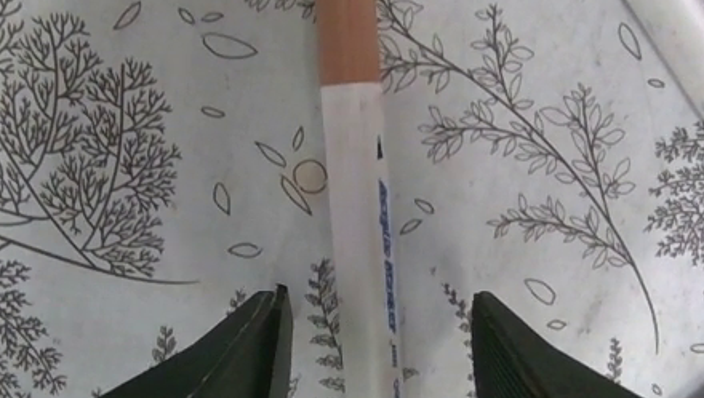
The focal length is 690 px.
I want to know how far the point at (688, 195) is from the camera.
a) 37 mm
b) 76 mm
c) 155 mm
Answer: c
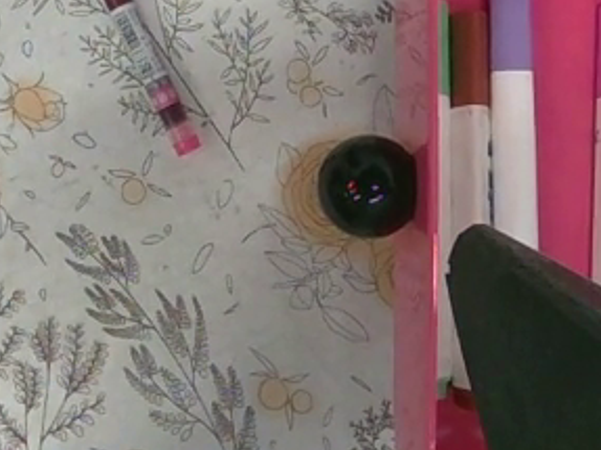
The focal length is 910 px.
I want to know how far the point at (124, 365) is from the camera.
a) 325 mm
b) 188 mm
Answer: a
